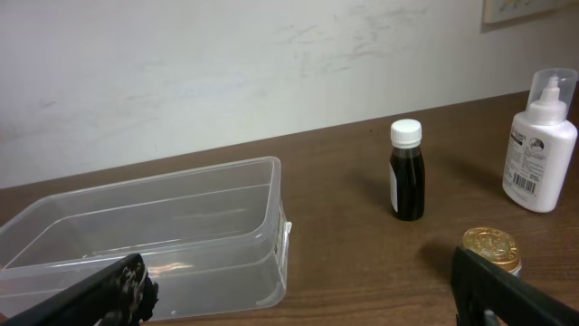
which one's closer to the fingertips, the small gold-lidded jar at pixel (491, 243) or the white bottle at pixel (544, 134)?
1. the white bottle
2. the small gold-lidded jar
2
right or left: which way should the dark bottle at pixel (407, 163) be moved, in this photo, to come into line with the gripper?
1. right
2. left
2
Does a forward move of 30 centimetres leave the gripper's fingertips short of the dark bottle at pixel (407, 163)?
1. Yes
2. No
2
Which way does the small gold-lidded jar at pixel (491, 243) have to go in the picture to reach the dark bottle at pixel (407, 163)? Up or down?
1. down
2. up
2
